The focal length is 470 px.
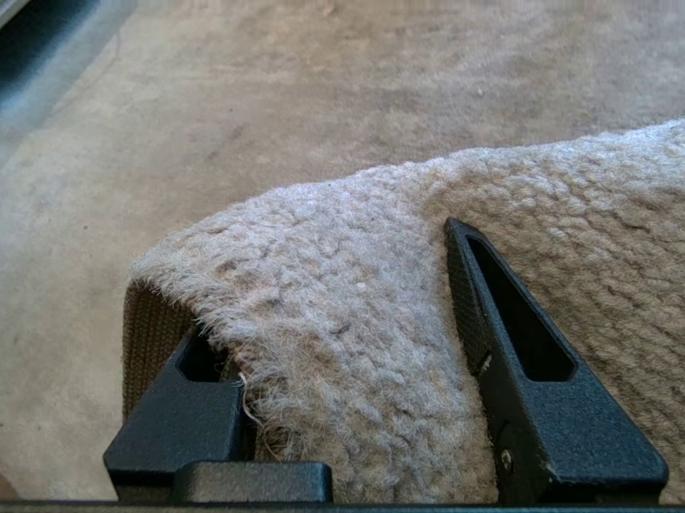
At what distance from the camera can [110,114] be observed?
1070 mm

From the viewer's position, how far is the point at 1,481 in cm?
61.5

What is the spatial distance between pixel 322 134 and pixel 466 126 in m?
0.22

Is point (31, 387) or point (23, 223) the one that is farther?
point (23, 223)

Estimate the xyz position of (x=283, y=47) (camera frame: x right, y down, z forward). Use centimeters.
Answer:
(-11.8, -41.5, 91.4)

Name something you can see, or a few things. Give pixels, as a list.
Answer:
- pale grey rug (611, 214)
- tan woven backing (146, 334)

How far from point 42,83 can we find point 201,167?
3.144ft

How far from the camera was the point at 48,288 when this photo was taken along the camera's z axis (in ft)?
2.65

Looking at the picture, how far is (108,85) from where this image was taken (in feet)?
3.80

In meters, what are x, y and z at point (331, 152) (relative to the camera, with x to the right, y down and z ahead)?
(-0.018, -0.155, 0.697)

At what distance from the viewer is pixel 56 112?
1217mm

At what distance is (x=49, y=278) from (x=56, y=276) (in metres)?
0.02

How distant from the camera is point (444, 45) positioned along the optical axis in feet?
2.38

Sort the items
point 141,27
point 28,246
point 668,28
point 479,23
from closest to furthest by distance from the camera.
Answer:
point 668,28, point 479,23, point 28,246, point 141,27

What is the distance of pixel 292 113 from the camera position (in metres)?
0.79

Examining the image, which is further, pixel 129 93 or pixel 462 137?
pixel 129 93

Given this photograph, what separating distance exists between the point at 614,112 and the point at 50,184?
1.08 meters

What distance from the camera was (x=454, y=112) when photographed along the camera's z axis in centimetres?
64.2
